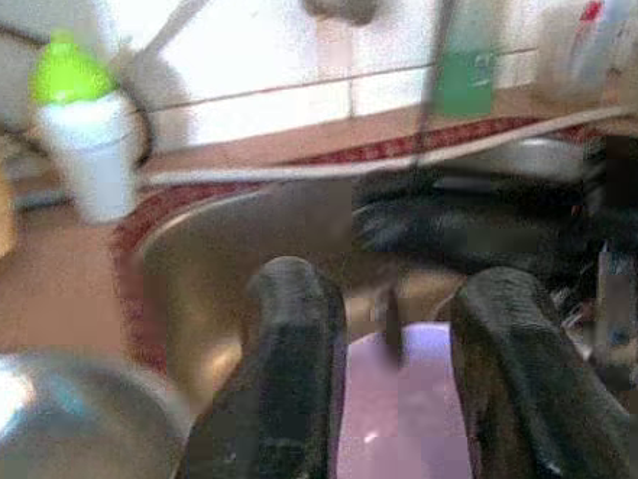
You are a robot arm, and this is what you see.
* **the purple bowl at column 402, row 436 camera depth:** 36.2 cm
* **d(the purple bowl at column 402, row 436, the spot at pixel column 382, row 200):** 21.9 cm
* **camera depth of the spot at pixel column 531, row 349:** 7.0 cm
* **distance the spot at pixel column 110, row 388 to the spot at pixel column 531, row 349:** 19.9 cm
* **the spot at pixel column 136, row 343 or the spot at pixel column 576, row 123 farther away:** the spot at pixel column 576, row 123
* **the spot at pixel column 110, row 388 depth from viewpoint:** 23.0 cm
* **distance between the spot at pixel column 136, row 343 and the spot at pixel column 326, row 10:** 31.1 cm
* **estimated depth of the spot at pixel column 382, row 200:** 19.5 cm
